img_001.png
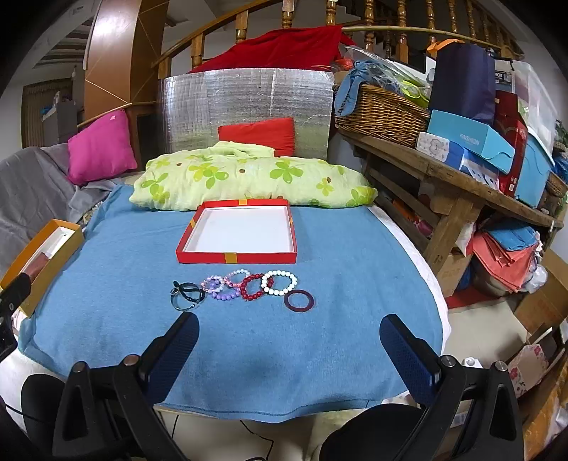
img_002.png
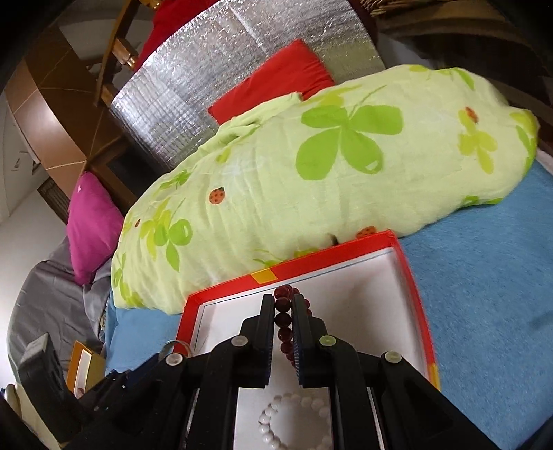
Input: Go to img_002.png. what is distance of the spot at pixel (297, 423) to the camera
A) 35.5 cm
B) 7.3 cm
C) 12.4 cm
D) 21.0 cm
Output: C)
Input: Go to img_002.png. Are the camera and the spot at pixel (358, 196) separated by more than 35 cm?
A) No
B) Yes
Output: A)
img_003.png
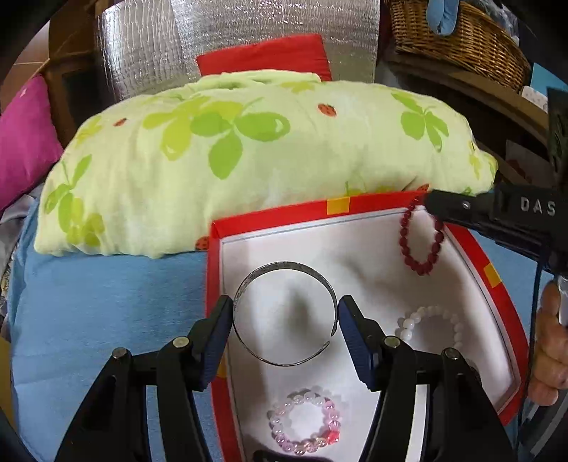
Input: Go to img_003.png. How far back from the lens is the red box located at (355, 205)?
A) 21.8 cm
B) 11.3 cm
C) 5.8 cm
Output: A)
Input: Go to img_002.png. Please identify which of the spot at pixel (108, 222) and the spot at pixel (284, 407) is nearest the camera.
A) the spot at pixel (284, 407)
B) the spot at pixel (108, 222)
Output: A)
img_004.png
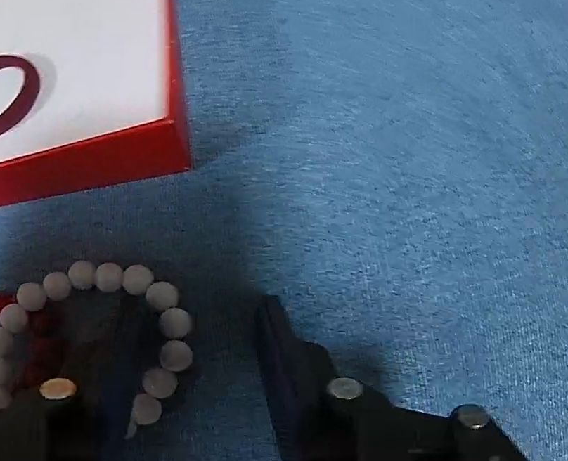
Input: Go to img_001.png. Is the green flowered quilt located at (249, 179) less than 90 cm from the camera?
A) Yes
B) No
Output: A)
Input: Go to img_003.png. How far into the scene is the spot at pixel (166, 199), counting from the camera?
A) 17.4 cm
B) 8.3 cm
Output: A)
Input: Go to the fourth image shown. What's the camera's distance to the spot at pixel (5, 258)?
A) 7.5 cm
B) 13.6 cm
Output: B)
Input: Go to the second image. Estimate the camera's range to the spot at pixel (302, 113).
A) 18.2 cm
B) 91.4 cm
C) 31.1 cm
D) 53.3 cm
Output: A)
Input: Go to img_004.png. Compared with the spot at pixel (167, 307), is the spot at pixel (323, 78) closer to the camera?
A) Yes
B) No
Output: B)
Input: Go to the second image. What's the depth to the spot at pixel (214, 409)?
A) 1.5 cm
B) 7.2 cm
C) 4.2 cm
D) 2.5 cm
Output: C)
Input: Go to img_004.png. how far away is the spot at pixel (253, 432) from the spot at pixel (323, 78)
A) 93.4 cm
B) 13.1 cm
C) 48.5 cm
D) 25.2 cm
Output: B)
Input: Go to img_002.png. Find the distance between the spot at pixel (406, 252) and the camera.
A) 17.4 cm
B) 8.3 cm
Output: A)
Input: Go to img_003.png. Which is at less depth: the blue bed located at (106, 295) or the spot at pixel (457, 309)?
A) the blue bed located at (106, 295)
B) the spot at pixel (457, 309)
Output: B)
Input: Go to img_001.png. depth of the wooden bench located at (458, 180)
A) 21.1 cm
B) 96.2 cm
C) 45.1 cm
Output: C)
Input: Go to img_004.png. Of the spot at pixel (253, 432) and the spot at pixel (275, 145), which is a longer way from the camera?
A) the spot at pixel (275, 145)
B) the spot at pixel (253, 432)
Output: A)
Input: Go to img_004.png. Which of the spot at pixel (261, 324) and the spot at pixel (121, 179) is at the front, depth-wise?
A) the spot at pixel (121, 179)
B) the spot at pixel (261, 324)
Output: B)
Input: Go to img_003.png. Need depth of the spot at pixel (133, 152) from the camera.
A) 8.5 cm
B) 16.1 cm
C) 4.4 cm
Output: B)
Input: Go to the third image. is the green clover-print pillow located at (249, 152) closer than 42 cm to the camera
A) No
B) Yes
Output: B)
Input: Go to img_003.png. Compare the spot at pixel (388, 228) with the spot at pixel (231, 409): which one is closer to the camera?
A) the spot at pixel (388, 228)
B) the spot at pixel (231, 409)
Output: B)
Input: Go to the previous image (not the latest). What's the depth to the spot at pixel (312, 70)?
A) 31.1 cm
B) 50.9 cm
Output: B)
